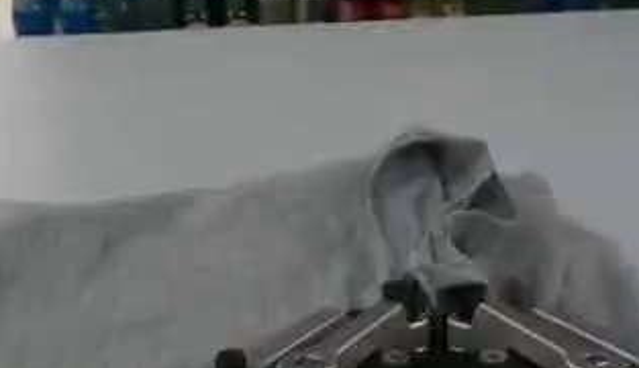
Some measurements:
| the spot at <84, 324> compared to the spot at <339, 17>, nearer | The spot at <84, 324> |
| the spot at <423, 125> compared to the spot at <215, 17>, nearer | The spot at <423, 125> |
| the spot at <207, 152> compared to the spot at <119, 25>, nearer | The spot at <207, 152> |
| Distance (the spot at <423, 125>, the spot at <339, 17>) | 96 centimetres |
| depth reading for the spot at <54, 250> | 30 centimetres |
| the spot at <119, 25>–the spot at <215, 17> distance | 18 centimetres |
